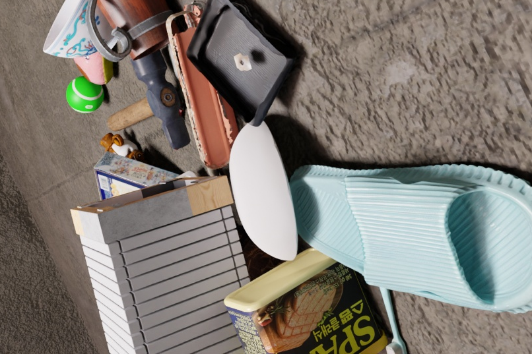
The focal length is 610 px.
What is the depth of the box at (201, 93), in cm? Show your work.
Edges: (178, 12), (226, 165)
True size ≈ 18.2 cm
Apparent size = √((226 - 178)² + (165 - 12)²) = 160 px
Depth = focal length · true size / apparent size = 610 · 18.2 / 160 = 69.4 cm
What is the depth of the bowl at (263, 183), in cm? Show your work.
Edges: (248, 123), (278, 259)
True size ≈ 14.4 cm
Apparent size = √((278 - 248)² + (259 - 123)²) = 139 px
Depth = focal length · true size / apparent size = 610 · 14.4 / 139 = 63.2 cm
